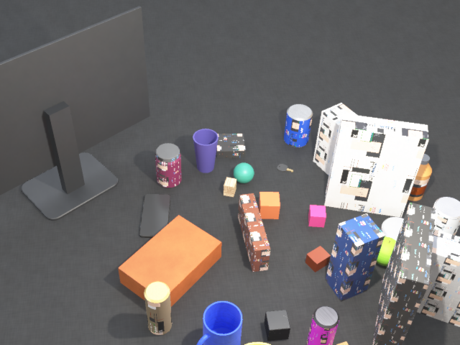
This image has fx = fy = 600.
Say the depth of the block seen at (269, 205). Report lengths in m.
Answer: It's roughly 1.54 m from the lens.
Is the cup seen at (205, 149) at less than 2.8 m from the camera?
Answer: yes
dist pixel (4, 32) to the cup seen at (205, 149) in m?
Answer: roughly 1.03 m
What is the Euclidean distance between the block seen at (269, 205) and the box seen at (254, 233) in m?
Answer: They're about 0.13 m apart.
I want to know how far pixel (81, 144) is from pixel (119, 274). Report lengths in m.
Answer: Looks like 0.38 m.
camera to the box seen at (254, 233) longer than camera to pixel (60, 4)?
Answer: no
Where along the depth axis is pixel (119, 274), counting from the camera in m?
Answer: Looks like 1.39 m.
